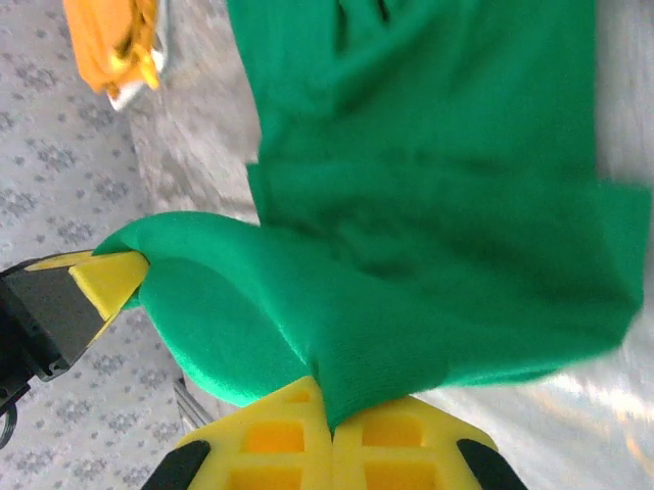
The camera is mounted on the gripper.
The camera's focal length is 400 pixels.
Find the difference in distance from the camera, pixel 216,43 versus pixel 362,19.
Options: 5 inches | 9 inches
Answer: 5 inches
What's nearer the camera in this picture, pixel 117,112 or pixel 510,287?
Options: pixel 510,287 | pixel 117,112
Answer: pixel 510,287
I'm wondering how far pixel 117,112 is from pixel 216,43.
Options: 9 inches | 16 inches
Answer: 16 inches
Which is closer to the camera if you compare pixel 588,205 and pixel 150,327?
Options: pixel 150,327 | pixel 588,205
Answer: pixel 588,205
